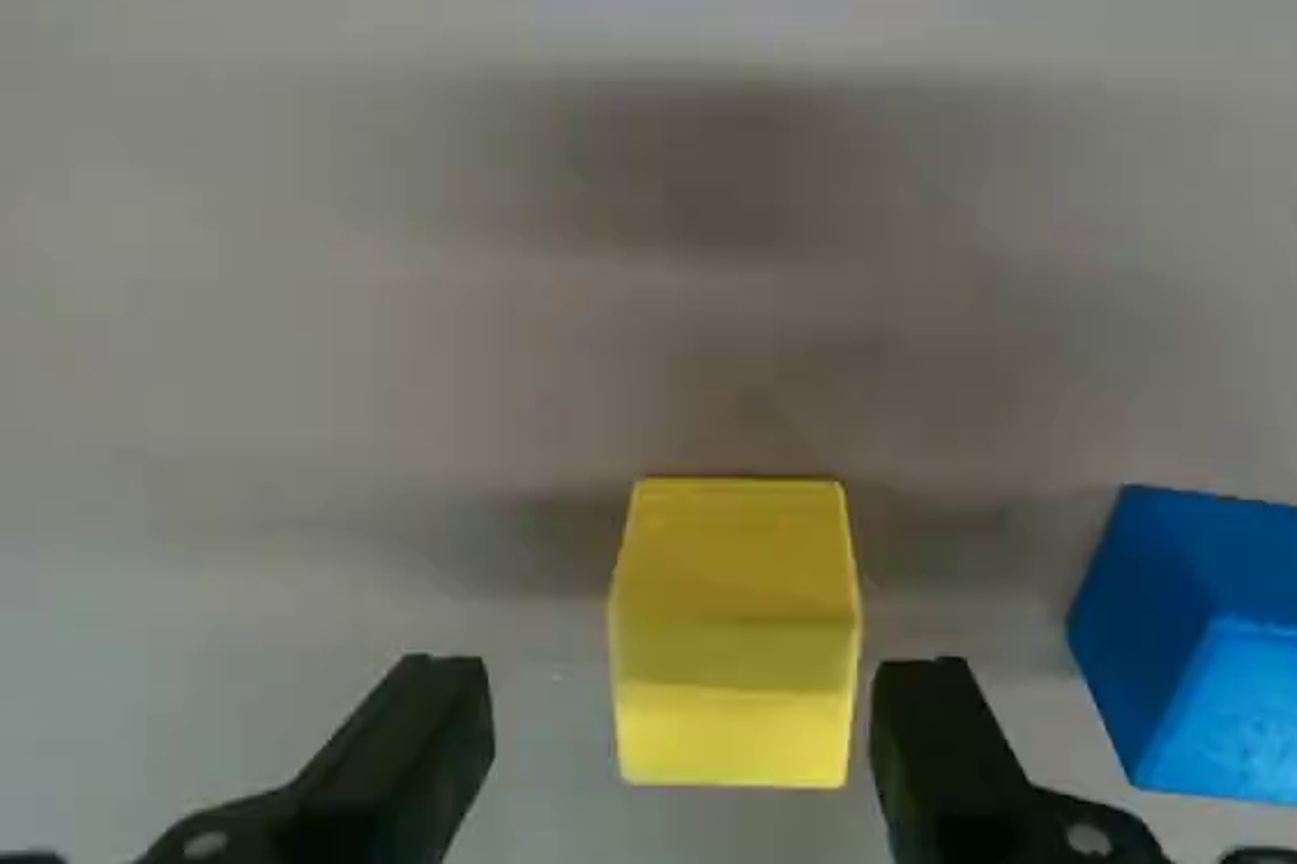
> How far away does the yellow cube at <738, 630> sit from the point where this was shot, in inches? Number only.
6.5
> How far away does the blue cube at <1242, 643> sit from the point where this was shot, in inches? Number only.
6.6
> What does the yellow cube at <738, 630> measure lengthwise, in inches? Number only.
2.6
> the yellow cube at <738, 630>, width
[inches] Number only.
1.8
> How far from the yellow cube at <738, 630> is the blue cube at <1242, 643>, in inches? Number only.
3.8
